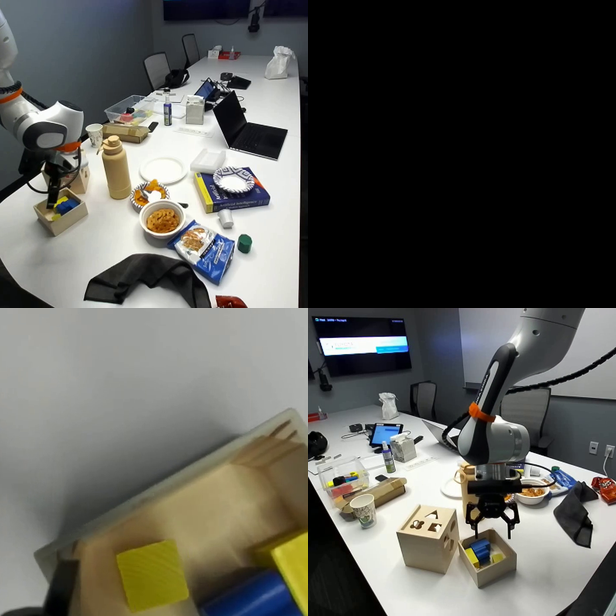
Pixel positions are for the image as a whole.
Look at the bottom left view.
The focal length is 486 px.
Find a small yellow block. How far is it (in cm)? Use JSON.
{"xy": [154, 575], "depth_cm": 23.9}
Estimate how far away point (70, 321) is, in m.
0.28
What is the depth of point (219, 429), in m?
0.28
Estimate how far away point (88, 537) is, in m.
0.22
